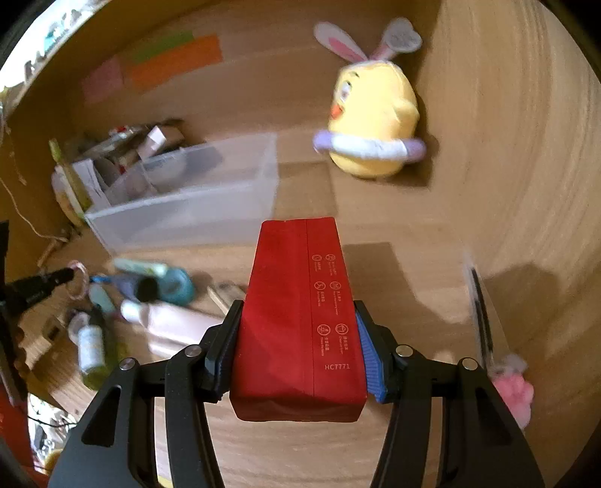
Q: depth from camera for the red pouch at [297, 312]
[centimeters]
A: The camera is 10 centimeters from the red pouch at [297, 312].
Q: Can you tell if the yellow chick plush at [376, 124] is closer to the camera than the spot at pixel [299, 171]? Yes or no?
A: Yes.
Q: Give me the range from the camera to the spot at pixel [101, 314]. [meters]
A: Looks like 0.17 meters.
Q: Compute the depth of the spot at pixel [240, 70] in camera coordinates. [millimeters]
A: 316 millimeters or so.
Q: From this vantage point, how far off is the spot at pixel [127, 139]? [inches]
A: It's about 12 inches away.
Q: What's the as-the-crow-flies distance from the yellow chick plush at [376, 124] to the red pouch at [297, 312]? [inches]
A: roughly 10 inches
